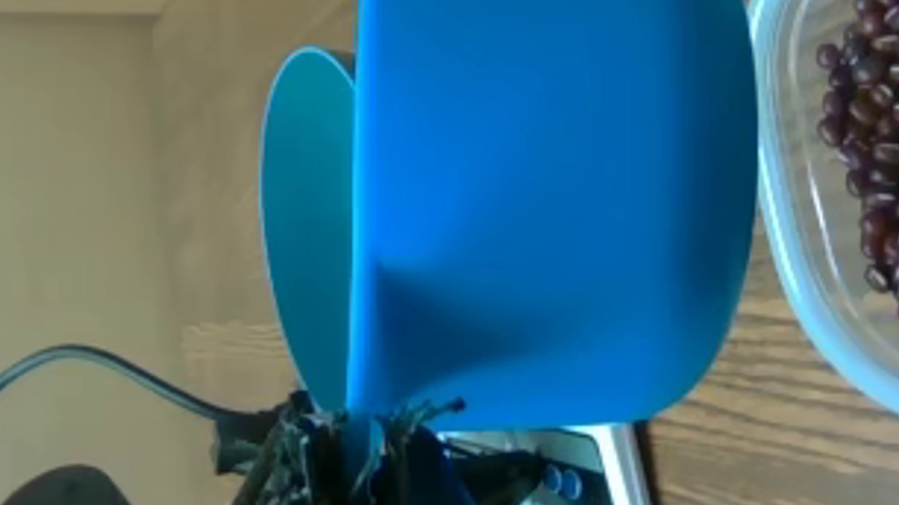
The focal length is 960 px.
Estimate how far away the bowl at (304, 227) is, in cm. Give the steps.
Actual size ≈ 16.1 cm
Edges: (303, 385), (307, 48)
Size in pixels = √((307 − 303)² + (385 − 48)²) = 337 px
Depth = focal length × actual size / size in pixels = 960 × 16.1 / 337 = 45.9 cm
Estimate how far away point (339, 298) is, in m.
0.484
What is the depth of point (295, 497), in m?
0.073
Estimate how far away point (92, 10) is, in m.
1.072
